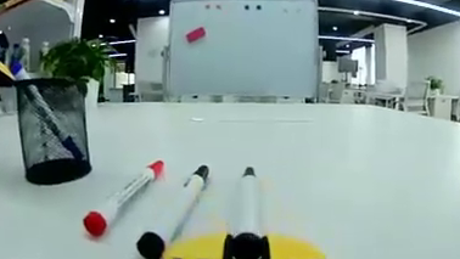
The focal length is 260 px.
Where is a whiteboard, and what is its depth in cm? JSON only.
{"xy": [242, 48], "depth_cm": 144.2}
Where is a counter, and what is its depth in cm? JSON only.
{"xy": [396, 185], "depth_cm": 20.0}
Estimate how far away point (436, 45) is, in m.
5.00
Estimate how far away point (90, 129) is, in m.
0.47
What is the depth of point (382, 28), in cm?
570.9
